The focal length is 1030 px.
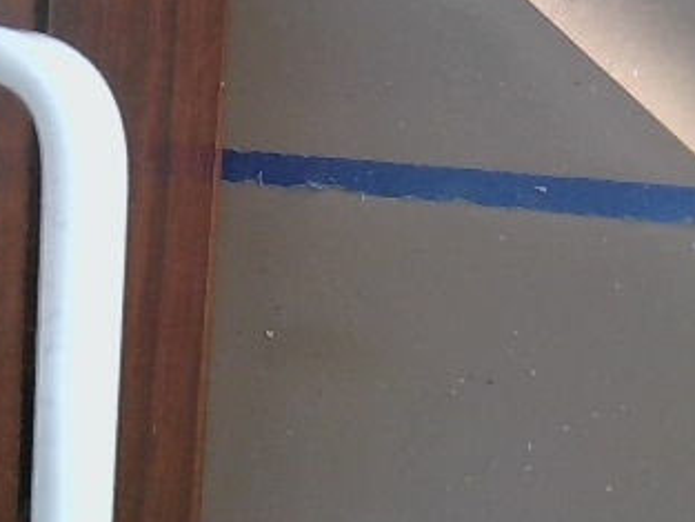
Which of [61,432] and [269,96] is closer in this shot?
[61,432]

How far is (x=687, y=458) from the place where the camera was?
281 mm

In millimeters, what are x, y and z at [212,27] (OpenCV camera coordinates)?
(-36, -62, 271)

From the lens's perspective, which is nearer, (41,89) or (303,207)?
(41,89)

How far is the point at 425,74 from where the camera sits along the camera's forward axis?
0.284 metres

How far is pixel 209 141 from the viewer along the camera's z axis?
28.0 cm

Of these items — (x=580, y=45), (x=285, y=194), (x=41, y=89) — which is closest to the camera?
(x=41, y=89)

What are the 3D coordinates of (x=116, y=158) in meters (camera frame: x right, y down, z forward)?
(-0.031, -0.014, 0.136)

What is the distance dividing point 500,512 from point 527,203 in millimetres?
85

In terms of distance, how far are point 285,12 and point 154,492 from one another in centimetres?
13.6

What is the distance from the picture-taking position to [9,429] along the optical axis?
0.598ft

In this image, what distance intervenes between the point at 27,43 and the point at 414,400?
0.186 meters

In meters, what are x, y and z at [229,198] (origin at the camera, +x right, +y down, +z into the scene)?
(-0.034, -0.018, 0.300)

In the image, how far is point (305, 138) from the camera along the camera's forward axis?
0.959 ft

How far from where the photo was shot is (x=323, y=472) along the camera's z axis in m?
0.301

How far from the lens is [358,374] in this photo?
296 mm

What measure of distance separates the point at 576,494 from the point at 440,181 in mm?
92

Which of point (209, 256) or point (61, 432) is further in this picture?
point (209, 256)

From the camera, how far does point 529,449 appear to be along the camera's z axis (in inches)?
11.37

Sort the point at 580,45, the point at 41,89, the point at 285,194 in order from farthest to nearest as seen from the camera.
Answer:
the point at 285,194 → the point at 580,45 → the point at 41,89

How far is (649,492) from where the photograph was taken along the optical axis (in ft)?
0.930

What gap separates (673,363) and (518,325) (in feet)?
0.130

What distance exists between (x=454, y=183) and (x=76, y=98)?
16.7 cm
